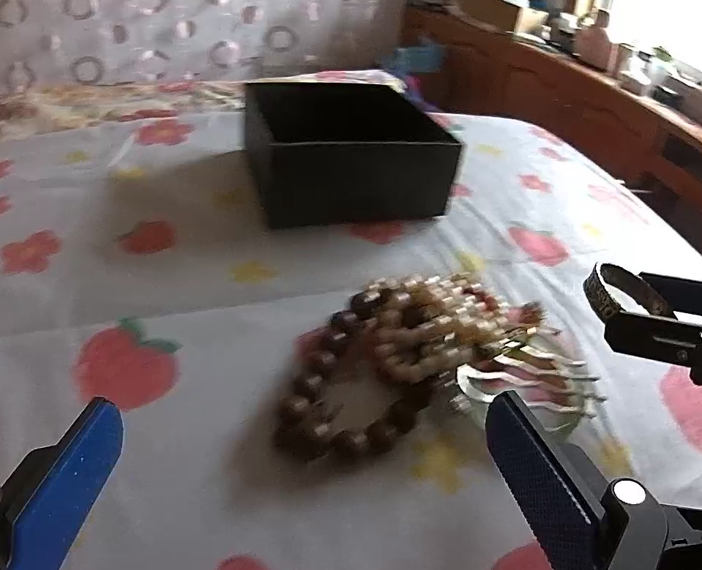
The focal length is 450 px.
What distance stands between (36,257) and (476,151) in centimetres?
39.2

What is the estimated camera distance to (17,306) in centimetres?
19.1

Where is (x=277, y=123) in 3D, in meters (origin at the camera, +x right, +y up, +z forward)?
(-0.058, 0.131, 0.344)

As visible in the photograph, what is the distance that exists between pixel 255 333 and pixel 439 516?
0.12 m

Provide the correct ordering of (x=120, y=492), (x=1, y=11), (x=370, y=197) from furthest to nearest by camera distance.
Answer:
(x=1, y=11) > (x=370, y=197) > (x=120, y=492)

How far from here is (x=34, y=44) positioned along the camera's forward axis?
139.8 cm

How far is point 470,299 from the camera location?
0.20 meters

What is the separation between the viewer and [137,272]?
8.93 inches

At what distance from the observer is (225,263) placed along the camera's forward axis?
0.799ft

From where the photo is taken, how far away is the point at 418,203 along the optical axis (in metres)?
0.29

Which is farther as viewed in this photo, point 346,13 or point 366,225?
point 346,13

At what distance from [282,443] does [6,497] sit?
11.5 cm

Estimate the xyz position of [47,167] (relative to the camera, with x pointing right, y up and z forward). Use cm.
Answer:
(-25.0, 9.8, 30.3)

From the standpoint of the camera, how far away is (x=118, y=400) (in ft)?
0.55

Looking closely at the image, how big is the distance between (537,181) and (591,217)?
2.57 inches

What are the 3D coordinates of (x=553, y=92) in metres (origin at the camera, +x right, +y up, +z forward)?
(0.753, 0.684, 1.413)

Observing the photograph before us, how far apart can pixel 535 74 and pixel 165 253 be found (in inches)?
65.20

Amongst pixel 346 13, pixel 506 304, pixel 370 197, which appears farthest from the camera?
pixel 346 13

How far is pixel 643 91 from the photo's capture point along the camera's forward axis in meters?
1.21

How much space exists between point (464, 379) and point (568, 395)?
0.07 m

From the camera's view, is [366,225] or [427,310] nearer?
[427,310]

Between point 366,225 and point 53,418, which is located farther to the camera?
point 366,225

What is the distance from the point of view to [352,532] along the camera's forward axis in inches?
5.67
